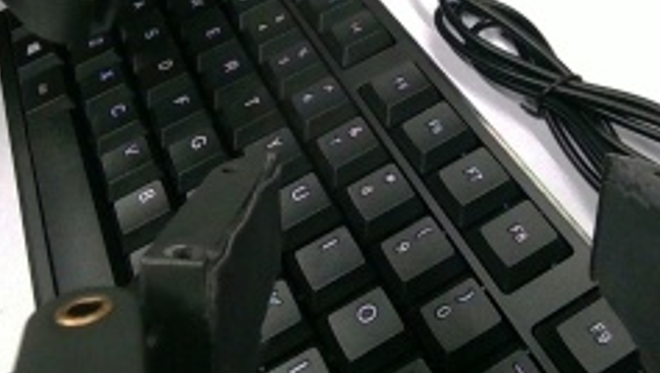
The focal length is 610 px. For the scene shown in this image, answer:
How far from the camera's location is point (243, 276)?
3.13 inches

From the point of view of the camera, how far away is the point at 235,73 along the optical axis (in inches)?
7.57

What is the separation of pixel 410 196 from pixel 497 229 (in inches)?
0.91

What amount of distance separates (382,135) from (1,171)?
0.452 ft

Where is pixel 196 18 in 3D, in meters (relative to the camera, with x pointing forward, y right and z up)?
(0.212, -0.046, 0.059)

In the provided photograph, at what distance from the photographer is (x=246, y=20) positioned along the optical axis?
0.205 meters

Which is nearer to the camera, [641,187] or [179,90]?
[641,187]

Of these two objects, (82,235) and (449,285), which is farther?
(82,235)

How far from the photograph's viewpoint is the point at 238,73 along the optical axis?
0.192 m

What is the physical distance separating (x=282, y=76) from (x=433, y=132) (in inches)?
2.07

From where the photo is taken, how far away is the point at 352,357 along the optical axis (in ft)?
0.440

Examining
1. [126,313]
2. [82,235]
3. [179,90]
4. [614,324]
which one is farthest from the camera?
[179,90]

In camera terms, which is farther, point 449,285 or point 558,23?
point 558,23

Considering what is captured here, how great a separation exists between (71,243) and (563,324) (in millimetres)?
130

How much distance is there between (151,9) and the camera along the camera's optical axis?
222 millimetres

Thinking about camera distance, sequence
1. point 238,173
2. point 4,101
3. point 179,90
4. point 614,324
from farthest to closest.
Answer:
point 4,101, point 179,90, point 614,324, point 238,173

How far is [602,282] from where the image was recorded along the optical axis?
9.3cm

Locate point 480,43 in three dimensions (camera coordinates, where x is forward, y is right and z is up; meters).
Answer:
(0.188, 0.048, 0.046)

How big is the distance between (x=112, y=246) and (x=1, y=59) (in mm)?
107

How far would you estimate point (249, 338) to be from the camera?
0.084 metres

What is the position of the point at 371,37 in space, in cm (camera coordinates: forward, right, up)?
(18.6, 1.3, 4.6)

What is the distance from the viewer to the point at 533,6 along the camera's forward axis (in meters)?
0.208

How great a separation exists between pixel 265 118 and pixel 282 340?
6.7 cm
